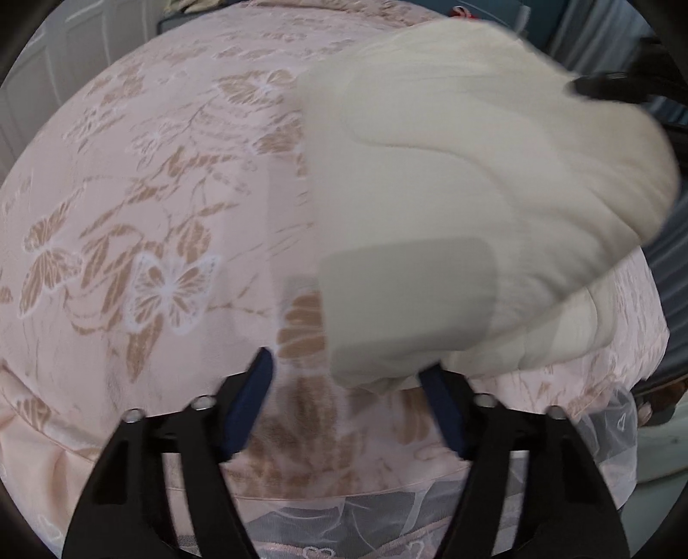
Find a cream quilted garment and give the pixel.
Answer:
(473, 172)

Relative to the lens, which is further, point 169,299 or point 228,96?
point 228,96

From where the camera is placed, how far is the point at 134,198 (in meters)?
0.161

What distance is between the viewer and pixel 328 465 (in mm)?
124

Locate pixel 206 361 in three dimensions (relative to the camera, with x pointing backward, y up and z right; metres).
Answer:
(-0.129, -0.046, -0.077)

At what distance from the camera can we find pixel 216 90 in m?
0.257

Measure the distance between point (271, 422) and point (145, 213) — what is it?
0.175 metres

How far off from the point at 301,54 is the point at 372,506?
2.026 feet

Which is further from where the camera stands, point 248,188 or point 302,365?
point 248,188

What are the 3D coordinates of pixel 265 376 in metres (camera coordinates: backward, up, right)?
(-0.099, -0.039, -0.032)

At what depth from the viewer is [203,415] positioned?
0.067 metres

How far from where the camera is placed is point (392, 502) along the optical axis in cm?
12.2

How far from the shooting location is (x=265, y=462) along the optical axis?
0.381 ft

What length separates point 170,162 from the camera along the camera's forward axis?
0.610ft

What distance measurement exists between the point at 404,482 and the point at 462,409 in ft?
0.331

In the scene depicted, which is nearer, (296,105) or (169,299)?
(169,299)

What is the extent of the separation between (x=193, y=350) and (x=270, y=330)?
48mm

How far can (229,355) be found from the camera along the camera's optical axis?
5.27 inches
